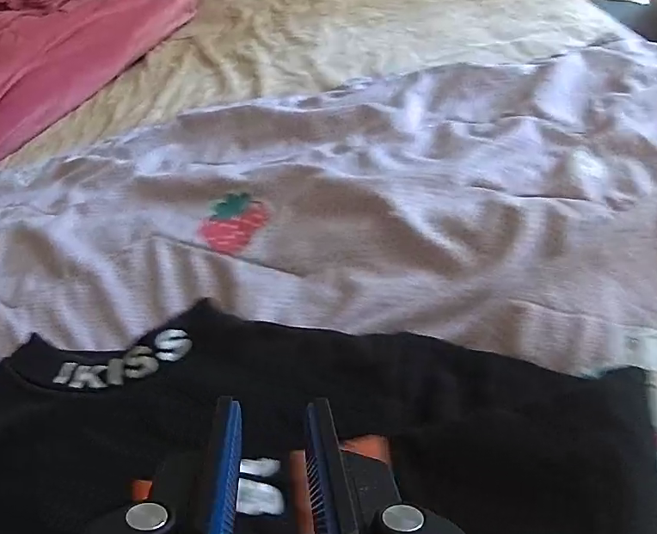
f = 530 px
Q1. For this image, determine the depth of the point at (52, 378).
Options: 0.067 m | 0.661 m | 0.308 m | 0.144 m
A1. 0.308 m

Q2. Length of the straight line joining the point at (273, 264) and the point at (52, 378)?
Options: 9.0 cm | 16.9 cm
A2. 16.9 cm

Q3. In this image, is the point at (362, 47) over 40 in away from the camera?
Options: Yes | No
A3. No

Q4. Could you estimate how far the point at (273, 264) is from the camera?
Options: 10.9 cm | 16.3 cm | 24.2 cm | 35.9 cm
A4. 35.9 cm

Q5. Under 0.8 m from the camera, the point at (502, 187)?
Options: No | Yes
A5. Yes

